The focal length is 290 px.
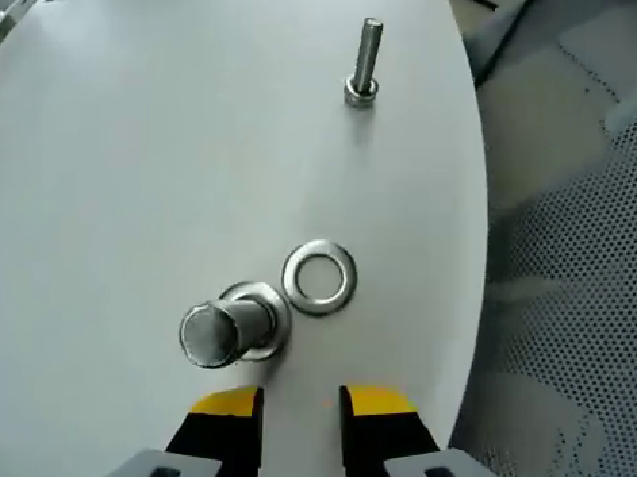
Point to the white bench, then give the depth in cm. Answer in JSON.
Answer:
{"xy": [116, 161], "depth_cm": 15.7}

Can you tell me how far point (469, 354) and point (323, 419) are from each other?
0.090 metres

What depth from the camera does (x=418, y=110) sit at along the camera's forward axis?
17.1 centimetres

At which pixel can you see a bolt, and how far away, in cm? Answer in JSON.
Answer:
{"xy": [363, 62], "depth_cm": 13.0}

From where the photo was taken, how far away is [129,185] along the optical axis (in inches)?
6.04

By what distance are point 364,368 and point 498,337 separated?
0.296 ft

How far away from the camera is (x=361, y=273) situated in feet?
0.482

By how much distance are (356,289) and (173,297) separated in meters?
0.099

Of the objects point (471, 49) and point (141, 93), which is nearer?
point (141, 93)

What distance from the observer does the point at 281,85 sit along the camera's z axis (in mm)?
171

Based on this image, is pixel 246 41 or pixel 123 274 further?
pixel 246 41

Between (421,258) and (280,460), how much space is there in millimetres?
137

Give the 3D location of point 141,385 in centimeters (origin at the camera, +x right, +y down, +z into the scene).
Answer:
(-10.3, 8.5, 12.7)

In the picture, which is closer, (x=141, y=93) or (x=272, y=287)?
(x=272, y=287)

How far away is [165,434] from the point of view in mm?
121

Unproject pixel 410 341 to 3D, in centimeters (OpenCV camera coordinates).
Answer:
(5.0, 5.4, 14.0)

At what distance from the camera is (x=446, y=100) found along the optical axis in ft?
0.572

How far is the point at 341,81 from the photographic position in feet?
0.567

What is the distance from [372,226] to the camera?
15.2 cm
